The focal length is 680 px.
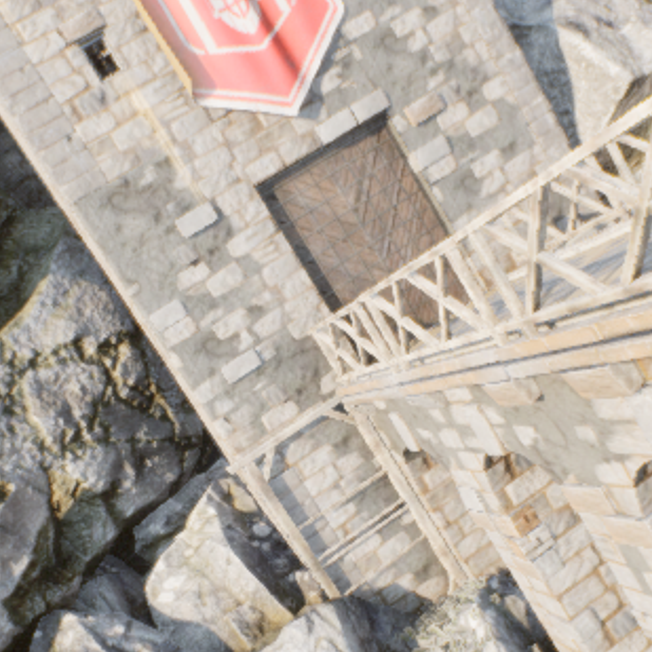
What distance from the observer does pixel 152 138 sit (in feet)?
41.9

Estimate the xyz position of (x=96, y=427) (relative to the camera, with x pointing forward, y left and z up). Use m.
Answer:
(12.77, 4.50, -2.02)

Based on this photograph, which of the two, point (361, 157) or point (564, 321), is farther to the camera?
point (361, 157)

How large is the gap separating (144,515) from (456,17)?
11.5 m

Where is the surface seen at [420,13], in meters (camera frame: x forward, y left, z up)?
(14.48, -1.74, 5.71)

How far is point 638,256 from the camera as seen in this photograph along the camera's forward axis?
15.9 feet

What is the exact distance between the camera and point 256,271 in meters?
12.8

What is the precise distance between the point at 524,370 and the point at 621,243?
11.9 ft

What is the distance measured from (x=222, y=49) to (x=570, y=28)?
7.54m

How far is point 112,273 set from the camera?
12535 millimetres

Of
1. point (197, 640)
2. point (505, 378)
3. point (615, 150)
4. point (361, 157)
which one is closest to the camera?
point (505, 378)

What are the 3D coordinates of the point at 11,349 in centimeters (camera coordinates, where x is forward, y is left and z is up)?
(1248, 592, -50)

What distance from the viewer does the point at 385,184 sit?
14.0m

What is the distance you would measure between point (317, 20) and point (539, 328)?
9176 mm

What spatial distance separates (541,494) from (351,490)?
3984 mm

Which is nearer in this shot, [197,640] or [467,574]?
[197,640]

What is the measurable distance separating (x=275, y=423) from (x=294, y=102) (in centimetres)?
582

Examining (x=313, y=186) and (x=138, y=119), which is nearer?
(x=138, y=119)

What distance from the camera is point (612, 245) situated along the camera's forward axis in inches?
379

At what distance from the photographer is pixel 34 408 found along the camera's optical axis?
40.4ft

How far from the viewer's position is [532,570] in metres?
9.58

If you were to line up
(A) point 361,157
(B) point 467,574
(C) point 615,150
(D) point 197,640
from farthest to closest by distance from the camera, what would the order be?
(A) point 361,157
(B) point 467,574
(D) point 197,640
(C) point 615,150

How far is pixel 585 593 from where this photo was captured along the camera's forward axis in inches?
379
